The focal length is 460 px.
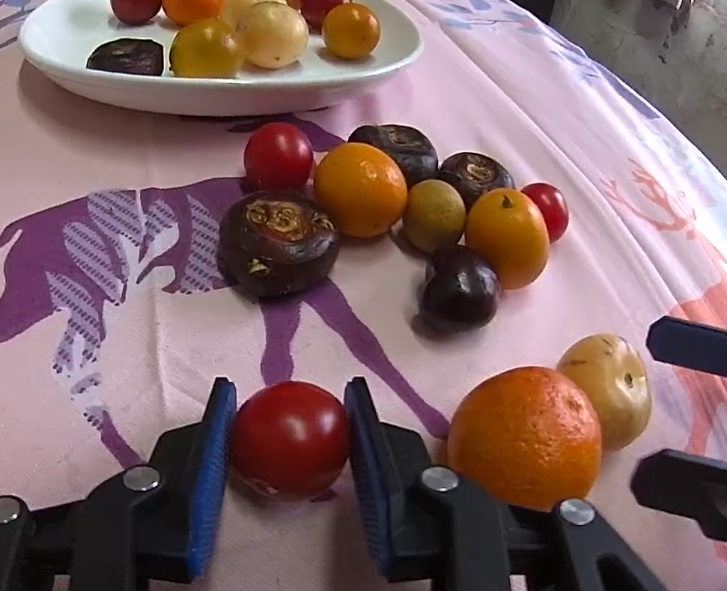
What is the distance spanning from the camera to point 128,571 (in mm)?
53

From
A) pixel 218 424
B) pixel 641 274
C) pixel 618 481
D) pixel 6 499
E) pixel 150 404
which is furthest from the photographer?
pixel 641 274

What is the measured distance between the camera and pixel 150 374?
128 millimetres

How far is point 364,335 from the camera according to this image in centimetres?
15.8

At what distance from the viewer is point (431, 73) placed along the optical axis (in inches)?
11.98

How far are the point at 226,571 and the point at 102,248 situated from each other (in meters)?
0.120

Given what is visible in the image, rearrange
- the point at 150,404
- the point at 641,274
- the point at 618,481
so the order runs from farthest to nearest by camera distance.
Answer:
1. the point at 641,274
2. the point at 618,481
3. the point at 150,404

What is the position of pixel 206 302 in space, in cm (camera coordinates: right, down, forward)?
(-5.3, 0.2, 14.9)

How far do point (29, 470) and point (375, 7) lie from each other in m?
0.352

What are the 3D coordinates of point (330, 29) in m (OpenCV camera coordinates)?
(-0.015, -0.164, 0.251)

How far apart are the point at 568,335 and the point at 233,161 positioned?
0.164 m

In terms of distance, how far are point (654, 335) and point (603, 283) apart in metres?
0.055

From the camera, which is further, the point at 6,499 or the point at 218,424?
the point at 218,424

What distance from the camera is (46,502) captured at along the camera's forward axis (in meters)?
0.095

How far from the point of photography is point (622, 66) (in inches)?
50.21

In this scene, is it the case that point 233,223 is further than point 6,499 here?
Yes

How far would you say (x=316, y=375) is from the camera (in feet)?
0.473

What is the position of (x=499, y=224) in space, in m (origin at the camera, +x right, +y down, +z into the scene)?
(0.050, -0.025, 0.162)

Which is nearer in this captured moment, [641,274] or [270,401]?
[270,401]

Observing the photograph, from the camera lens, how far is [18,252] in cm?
13.7

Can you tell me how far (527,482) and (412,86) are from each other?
258 mm

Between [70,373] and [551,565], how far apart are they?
13.7 cm

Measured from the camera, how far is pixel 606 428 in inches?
5.15
